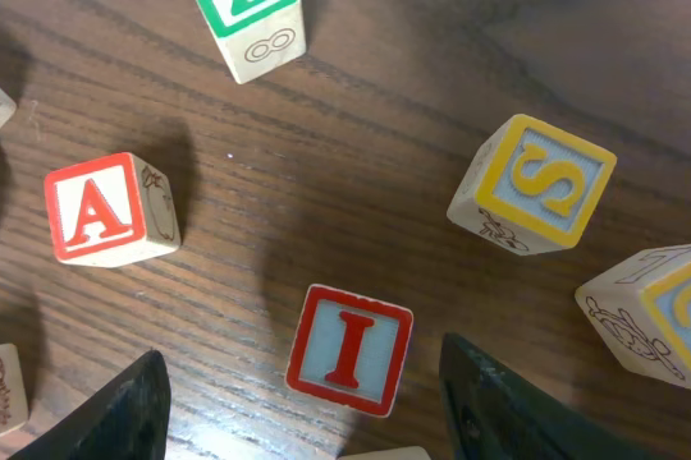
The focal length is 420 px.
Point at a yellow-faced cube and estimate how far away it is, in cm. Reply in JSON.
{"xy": [641, 300], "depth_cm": 10.7}
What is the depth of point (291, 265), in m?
0.147
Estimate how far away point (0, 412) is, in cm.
13.7
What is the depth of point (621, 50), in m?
0.147
